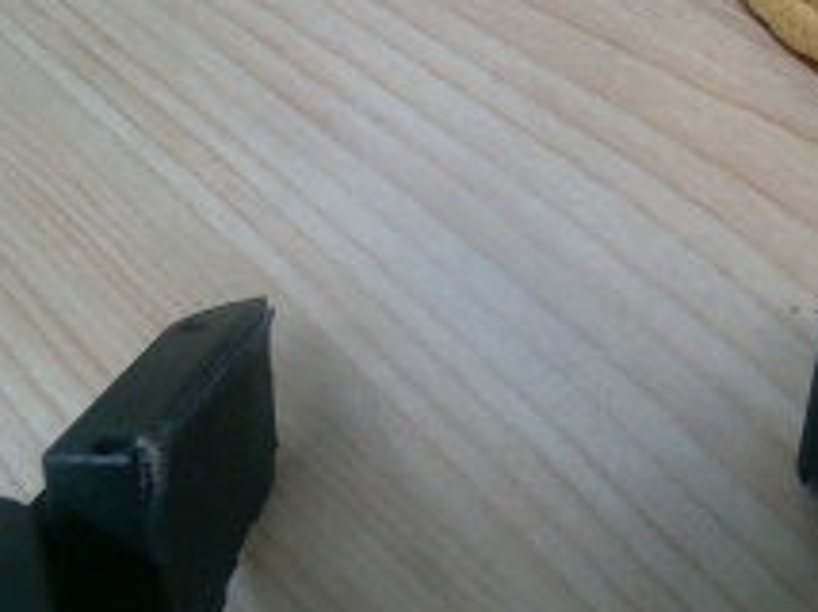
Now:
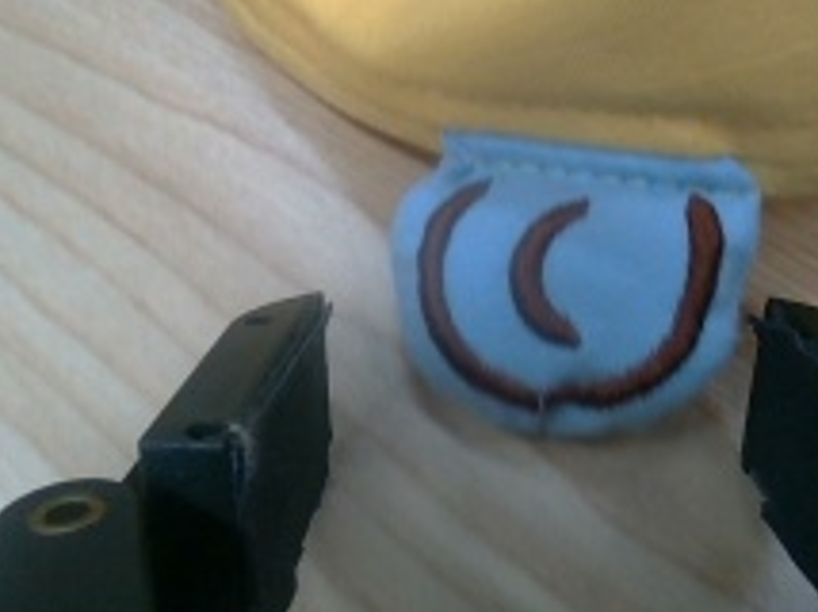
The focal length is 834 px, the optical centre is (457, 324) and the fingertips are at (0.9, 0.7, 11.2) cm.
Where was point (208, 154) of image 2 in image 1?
[760, 141]
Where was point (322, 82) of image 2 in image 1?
out of view
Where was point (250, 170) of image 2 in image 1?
[805, 160]
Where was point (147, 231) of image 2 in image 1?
[719, 205]
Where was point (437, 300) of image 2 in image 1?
out of view
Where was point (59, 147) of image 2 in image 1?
[617, 121]
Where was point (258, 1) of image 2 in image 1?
out of view
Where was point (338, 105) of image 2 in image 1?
out of view
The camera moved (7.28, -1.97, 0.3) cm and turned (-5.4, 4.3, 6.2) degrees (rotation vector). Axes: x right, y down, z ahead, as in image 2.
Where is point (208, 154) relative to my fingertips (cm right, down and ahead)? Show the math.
In image 1: (760, 141)
Lens distortion: small
Without the rotation = (760, 141) rotated by (5.4, -4.3, -6.2) degrees = (672, 33)
Disparity in x = 672 - 208 = 464 px
Pixels from centre = 672 - 457 = 215 px
Depth = (focal length * move right - pixels from centre * move ahead) / disparity = (834 * 7.28 - 215 * 0.3) / 464 = (6071.52 - 64.5) / 464 = 6007.02 / 464 = 12.9 cm
Right of the camera = (x - centre x) * depth / focal length = (208 - 457) * 12.9 / 834 = -3.9 cm
Down from the camera = (y - centre y) * depth / focal length = (154 - 324) * 12.9 / 834 = -2.6 cm
From the fingertips = (right, down, depth) - fingertips = (-3.9, -2.6, 12.9) - (0.9, 0.7, 11.2) = (-4.8, -3.3, 1.7) cm
If I closed now, would that point be between the fingertips? no
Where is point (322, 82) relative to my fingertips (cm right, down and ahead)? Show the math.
In image 1: out of view, so can't triangulate
Depth by eye: about 12.1 cm
Right of the camera = (x - centre x) * depth / focal length = (322 - 457) * 12.1 / 834 = -2.0 cm
Down from the camera = (y - centre y) * depth / focal length = (82 - 324) * 12.1 / 834 = -3.5 cm
From the fingertips = (right, down, depth) - fingertips = (-2.0, -3.5, 12.1) - (0.9, 0.7, 11.2) = (-2.9, -4.2, 0.9) cm
If I closed now, would that point be between the fingertips? no
